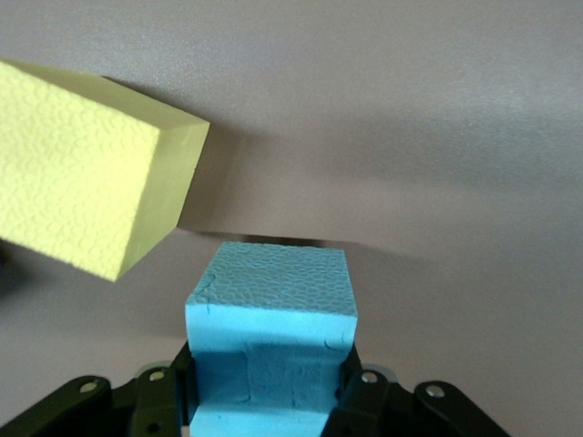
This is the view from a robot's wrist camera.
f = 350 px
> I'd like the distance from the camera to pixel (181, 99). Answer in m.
0.173 meters.
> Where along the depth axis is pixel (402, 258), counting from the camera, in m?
0.191 meters from the camera.
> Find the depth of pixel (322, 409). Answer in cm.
It's about 13.4 centimeters away.
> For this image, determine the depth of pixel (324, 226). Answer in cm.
Maybe 18.8 centimeters.
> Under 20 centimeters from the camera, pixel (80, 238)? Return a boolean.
True
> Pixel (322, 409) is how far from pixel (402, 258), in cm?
Estimated: 9.1 centimeters.
